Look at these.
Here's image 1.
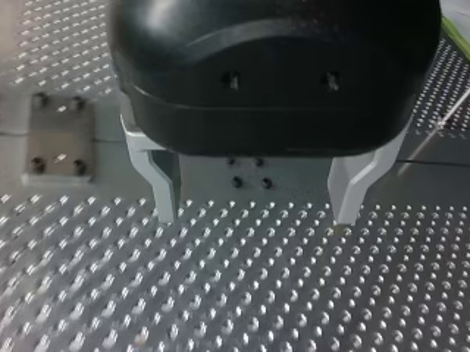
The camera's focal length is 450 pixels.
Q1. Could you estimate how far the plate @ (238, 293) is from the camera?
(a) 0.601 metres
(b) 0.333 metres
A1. b

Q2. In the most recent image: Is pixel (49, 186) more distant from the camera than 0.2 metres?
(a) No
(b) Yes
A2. b

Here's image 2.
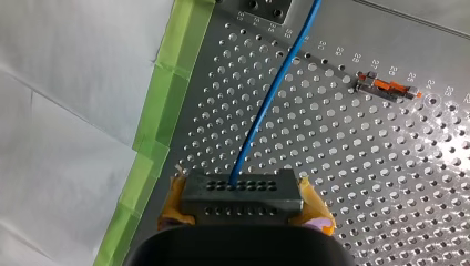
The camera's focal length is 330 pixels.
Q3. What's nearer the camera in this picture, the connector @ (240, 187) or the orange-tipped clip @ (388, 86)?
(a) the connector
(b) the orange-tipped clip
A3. a

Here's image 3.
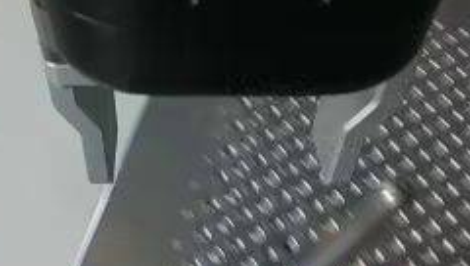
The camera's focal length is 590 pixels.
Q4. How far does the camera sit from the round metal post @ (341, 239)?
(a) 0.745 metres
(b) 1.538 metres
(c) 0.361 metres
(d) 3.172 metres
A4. c

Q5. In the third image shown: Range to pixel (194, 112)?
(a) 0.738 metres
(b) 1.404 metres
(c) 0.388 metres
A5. c

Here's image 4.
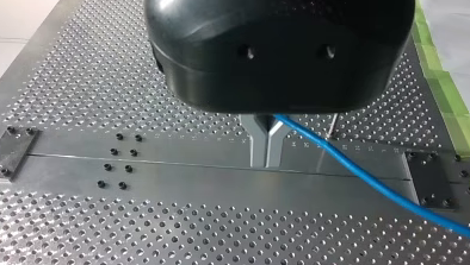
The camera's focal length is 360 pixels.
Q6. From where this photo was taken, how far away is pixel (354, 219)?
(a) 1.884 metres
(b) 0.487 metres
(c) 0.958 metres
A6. b

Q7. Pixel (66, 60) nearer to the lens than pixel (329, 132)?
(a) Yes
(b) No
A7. b

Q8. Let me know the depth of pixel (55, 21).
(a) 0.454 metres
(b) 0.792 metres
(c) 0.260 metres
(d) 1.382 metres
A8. b

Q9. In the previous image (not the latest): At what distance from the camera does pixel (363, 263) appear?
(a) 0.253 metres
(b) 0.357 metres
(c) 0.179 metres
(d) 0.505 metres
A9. b

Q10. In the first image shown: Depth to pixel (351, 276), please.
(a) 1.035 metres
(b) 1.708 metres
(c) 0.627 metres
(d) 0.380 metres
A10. d

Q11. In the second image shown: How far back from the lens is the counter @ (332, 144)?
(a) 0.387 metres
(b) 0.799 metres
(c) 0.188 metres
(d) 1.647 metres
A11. a

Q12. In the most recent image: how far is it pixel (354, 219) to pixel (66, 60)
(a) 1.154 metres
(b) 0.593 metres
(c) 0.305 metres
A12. b

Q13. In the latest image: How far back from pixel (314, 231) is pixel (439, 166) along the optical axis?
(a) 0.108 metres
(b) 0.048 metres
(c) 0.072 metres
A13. c

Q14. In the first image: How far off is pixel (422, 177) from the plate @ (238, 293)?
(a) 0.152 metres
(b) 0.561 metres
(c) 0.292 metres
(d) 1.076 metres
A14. c

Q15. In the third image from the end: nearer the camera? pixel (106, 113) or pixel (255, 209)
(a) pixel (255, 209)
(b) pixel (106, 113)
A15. a

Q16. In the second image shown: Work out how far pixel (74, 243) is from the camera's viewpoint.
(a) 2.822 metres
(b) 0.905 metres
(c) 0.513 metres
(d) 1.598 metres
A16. c

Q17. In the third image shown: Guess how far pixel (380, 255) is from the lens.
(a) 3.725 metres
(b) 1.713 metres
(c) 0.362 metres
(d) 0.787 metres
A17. c

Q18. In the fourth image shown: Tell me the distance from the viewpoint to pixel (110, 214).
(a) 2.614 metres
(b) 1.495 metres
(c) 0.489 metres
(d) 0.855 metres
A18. c

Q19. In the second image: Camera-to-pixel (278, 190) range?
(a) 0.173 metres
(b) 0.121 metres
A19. b

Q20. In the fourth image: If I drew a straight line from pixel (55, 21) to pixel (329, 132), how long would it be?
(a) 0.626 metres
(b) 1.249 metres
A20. a

